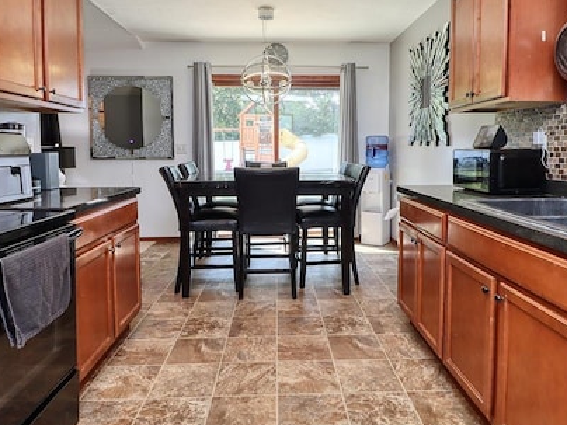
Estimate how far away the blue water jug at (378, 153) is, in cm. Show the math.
Endpoints: (377, 135), (377, 168)
True size ≈ 38.2 cm
Apparent size = 168 - 135 = 33 px
Focal length ≈ 440 px
Distance = focal length * true size / apparent size = 440 * 38.2 / 33 = 509.3 cm
